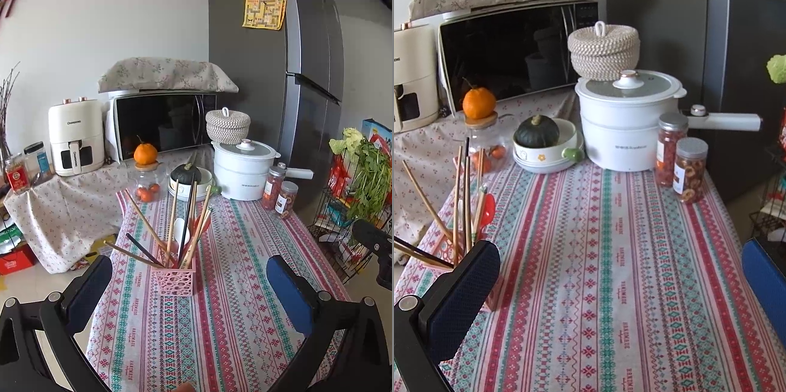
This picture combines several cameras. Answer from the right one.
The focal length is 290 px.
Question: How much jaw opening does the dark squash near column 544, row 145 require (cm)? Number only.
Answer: 10.5

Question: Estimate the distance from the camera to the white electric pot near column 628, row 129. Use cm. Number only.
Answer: 57.8

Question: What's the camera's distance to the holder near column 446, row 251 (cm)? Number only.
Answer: 34.4

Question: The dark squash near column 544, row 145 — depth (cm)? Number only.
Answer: 62.3

